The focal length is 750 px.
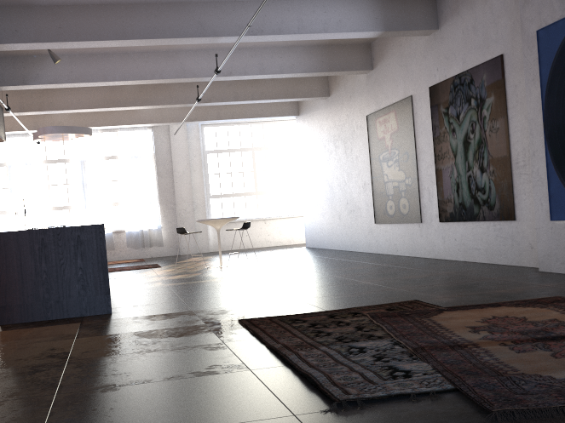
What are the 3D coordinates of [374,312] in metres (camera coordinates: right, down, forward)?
(0.76, 0.84, 6.25)

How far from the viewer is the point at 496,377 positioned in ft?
11.6

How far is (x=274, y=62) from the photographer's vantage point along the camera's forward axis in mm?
13830

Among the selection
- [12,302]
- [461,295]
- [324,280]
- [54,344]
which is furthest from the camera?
[324,280]

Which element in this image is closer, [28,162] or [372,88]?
[372,88]

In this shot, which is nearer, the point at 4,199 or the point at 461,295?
the point at 461,295

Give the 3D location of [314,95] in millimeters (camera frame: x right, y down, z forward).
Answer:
(719, -2587, 16977)

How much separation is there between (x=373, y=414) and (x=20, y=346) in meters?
3.82

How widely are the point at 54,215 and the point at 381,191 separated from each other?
1079cm

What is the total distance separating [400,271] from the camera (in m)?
10.3

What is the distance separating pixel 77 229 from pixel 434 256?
247 inches

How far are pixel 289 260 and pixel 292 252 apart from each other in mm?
3256

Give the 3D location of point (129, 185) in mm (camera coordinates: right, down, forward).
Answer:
(-4380, -751, 21499)

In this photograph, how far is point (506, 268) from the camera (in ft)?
30.9

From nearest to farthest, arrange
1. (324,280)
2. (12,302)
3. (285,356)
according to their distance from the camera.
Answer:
1. (285,356)
2. (12,302)
3. (324,280)

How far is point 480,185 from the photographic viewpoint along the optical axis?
412 inches

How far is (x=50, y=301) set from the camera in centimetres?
785

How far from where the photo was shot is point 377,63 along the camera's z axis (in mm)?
13960

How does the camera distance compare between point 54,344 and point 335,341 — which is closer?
point 335,341

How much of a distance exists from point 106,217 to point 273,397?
18261mm

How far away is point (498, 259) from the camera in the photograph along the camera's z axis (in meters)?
10.1

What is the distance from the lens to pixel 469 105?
1062cm

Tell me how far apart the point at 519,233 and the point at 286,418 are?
6980 mm
